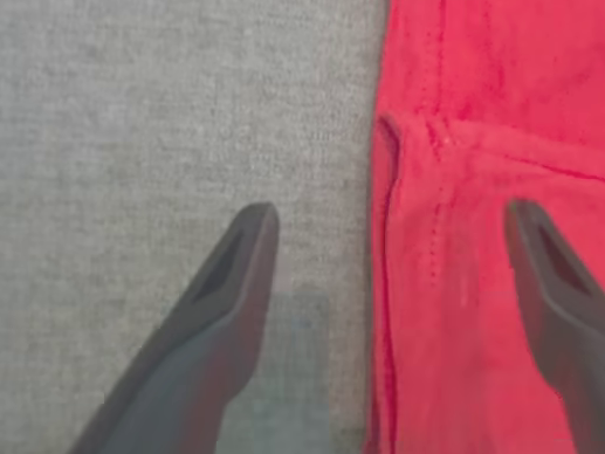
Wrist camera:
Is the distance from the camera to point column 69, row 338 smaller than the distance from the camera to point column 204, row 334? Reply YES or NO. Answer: NO
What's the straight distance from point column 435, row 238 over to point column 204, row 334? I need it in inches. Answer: 2.9in
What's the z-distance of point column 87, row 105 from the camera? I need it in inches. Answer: 5.5in
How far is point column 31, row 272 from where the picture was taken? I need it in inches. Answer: 5.5in
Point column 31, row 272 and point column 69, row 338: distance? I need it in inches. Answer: 0.7in
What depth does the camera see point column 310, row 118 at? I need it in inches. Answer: 5.6in
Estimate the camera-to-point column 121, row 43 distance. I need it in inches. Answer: 5.5in
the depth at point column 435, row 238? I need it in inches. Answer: 5.4in
